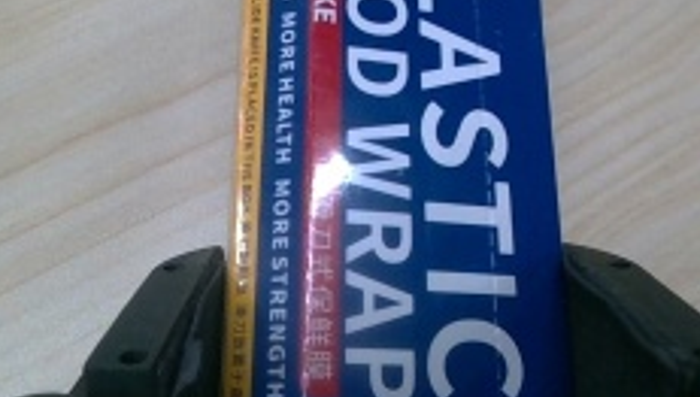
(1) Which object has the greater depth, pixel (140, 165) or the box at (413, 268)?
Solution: Pixel (140, 165) is farther.
